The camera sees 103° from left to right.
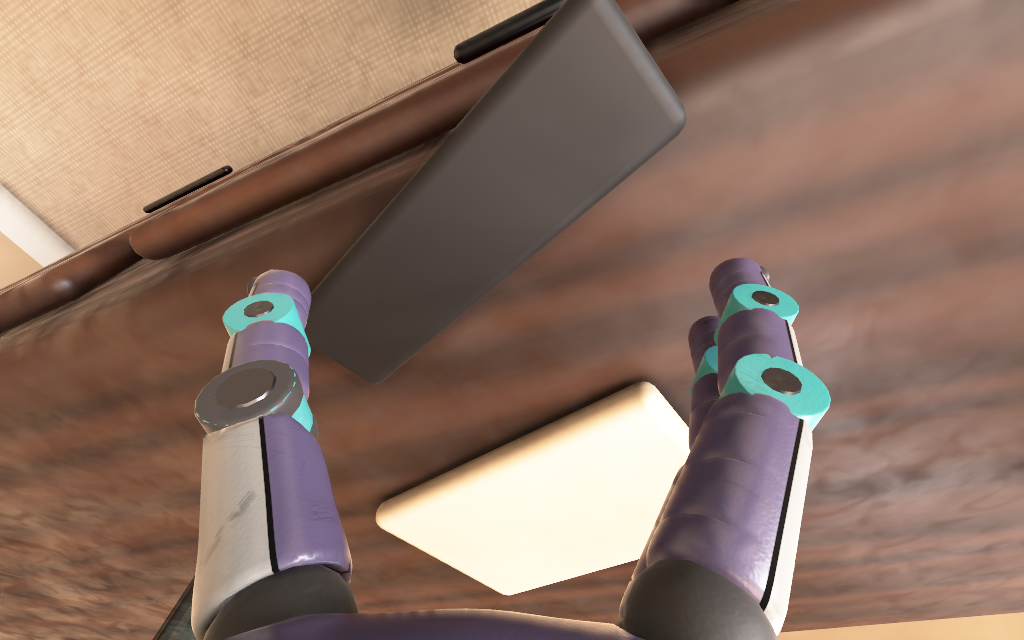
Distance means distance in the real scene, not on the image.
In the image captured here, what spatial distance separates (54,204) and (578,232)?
1438mm

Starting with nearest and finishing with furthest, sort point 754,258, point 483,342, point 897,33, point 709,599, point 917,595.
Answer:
point 709,599, point 897,33, point 754,258, point 483,342, point 917,595

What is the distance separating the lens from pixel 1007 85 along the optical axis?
0.402 feet

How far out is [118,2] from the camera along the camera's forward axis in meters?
0.75

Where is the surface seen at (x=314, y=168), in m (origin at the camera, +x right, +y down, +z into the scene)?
(-0.094, -0.072, 0.195)

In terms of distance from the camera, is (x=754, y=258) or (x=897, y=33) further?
(x=754, y=258)

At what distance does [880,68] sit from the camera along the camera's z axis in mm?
121

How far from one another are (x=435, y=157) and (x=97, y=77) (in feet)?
3.80

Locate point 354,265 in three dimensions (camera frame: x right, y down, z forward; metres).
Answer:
(-0.060, -0.021, 0.154)

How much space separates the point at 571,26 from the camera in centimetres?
10.8

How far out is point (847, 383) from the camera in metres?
0.20

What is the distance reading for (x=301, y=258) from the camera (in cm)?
16.8

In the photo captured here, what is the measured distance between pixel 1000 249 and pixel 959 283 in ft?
0.05

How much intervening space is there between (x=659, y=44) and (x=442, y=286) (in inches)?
4.93

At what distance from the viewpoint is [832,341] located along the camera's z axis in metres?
0.18

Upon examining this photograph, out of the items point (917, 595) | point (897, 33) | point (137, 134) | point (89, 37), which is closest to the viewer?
point (897, 33)

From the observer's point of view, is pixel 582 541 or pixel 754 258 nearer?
pixel 754 258

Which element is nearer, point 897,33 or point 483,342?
point 897,33

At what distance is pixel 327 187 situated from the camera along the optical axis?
211mm

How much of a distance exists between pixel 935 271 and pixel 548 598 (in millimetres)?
358

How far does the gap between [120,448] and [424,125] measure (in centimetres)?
26.9

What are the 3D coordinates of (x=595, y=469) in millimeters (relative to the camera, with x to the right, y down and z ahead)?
(44, 79, 215)

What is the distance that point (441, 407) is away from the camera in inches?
8.55
